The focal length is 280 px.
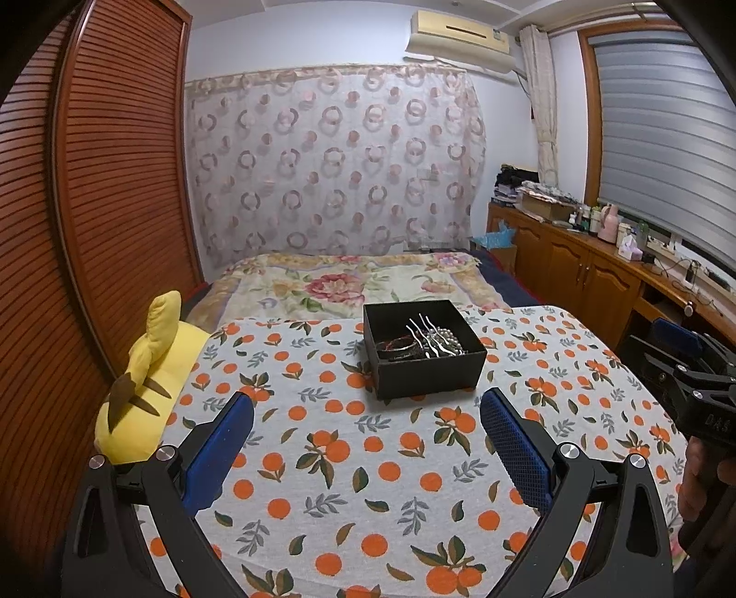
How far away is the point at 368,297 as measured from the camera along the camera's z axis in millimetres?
1149

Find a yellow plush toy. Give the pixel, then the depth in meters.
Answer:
(147,382), 0.423 meters

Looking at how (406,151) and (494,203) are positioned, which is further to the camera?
(494,203)

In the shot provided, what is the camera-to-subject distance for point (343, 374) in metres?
0.355

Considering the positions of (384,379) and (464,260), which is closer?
(384,379)

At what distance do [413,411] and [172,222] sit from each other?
3.812 ft

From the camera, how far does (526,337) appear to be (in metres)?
0.418

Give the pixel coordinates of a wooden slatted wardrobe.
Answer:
(92, 207)

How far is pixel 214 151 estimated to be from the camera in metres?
1.640

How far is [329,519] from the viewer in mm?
193

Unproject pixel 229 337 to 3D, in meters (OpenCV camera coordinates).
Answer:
(-0.224, 0.039, 0.420)

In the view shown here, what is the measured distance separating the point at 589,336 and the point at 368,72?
217.1cm

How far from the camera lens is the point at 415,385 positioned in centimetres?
31.0

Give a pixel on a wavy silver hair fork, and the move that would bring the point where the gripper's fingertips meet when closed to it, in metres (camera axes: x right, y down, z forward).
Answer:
(426, 338), offset (0.076, -0.002, 0.233)

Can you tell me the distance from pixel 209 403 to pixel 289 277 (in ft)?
3.473

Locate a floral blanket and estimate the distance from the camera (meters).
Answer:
(350,285), 1.237 meters

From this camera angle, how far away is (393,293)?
1.181 m

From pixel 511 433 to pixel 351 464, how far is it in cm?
20.3

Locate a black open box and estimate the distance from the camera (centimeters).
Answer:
[428, 375], 30.5 centimeters

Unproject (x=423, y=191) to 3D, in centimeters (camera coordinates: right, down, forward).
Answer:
(43.3, -95.0, 204.0)

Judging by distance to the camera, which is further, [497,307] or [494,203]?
[494,203]

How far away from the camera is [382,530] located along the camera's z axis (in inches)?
7.25

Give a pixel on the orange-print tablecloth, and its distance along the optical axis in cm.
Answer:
(350, 465), 24.2 cm
